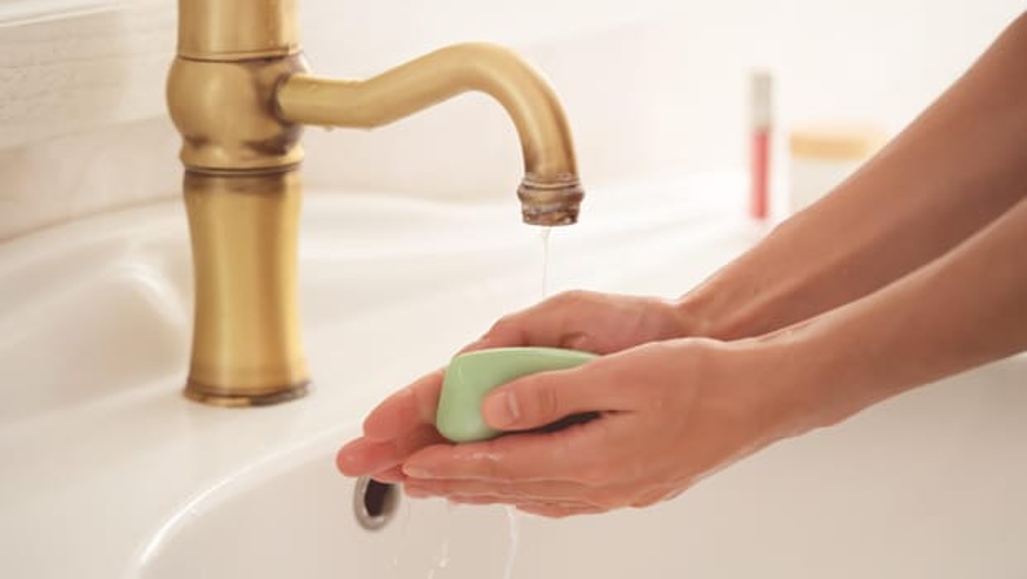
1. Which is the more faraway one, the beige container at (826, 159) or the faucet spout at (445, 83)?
the beige container
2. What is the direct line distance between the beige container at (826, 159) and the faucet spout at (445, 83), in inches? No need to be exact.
21 in
